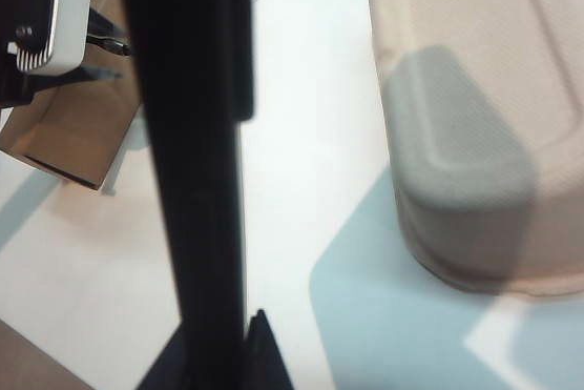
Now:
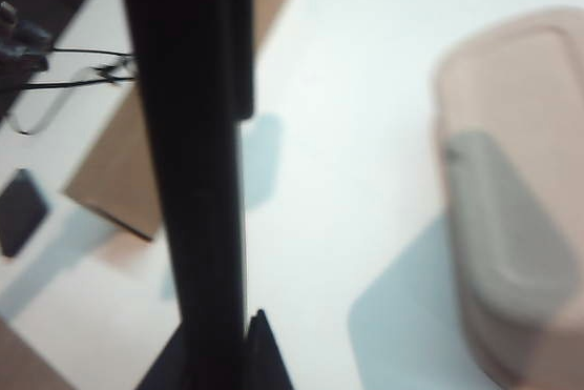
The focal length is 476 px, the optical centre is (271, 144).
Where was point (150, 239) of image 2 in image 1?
[98, 187]
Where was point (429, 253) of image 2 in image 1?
[371, 162]
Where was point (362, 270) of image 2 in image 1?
[308, 188]
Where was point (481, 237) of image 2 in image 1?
[414, 130]
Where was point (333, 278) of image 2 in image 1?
[280, 199]
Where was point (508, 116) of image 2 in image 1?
[439, 5]
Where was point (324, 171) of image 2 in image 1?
[266, 96]
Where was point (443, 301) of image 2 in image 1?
[386, 206]
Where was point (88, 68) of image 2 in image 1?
hidden
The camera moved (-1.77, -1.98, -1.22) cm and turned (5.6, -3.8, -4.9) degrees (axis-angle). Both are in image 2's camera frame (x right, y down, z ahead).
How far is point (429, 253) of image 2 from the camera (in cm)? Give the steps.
Match in image 1: (371, 162)
Lens distortion: small
Without the rotation = (371, 162) rotated by (-5.6, 3.8, 4.9) degrees = (402, 220)
Parallax in y = 220 - 253 = -33 px
Pixels from centre = 220 - 144 = 76 px
Depth = (focal length * move down - pixels from centre * move ahead) / parallax = (476 * (-1.98) - 76 * (-1.22)) / (-33) = (-942.48 - (-92.72)) / (-33) = -849.76 / (-33) = 25.8 cm
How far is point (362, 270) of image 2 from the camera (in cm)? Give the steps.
Match in image 1: (308, 188)
Lens distortion: small
Without the rotation = (308, 188) rotated by (-5.6, 3.8, 4.9) degrees = (335, 240)
Parallax in y = 240 - 270 = -30 px
Pixels from centre = 240 - 144 = 96 px
Depth = (focal length * move down - pixels from centre * move ahead) / parallax = (476 * (-1.98) - 96 * (-1.22)) / (-30) = (-942.48 - (-117.12)) / (-30) = -825.36 / (-30) = 27.5 cm
